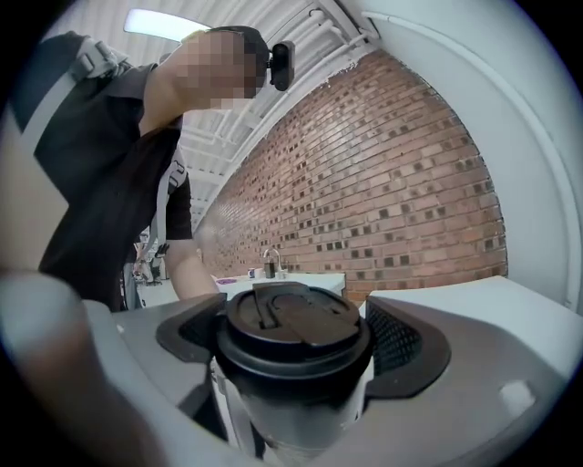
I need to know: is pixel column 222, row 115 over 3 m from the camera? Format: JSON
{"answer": false}
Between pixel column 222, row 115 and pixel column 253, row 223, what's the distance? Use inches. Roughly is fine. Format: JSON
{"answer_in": 64}
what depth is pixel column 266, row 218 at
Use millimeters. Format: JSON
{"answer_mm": 1330}
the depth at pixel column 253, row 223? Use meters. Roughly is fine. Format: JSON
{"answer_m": 1.51}
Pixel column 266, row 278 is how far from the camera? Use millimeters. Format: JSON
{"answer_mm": 1144}
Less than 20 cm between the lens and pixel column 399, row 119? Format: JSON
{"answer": false}
